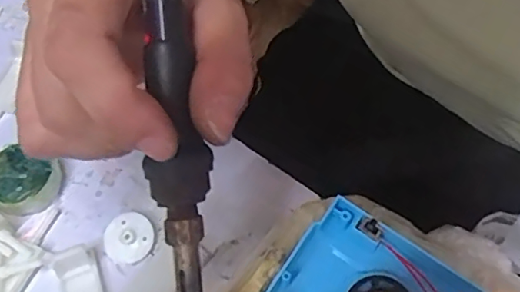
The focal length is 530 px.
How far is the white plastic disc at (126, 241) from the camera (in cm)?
25.3
